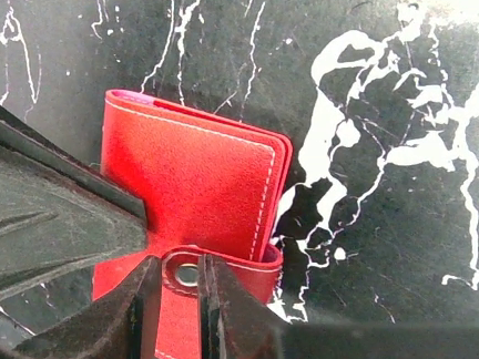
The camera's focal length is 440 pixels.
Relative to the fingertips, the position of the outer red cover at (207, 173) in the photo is higher.
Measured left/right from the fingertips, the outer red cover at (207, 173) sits 1.0 centimeters right.
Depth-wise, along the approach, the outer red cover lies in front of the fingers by 2.4 centimeters.
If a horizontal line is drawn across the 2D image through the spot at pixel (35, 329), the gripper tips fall above it.
